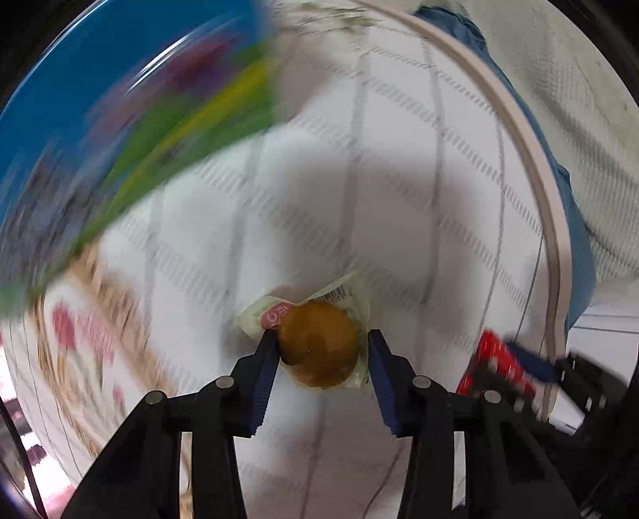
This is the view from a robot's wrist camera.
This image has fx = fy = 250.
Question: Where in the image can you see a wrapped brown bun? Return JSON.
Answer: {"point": [319, 344]}

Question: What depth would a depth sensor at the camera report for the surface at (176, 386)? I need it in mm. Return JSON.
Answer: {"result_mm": 95}

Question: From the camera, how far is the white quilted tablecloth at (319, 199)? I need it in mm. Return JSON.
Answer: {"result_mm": 115}

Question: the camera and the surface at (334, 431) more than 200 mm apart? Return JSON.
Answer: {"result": false}

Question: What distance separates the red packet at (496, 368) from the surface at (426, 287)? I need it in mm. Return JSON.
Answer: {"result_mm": 78}

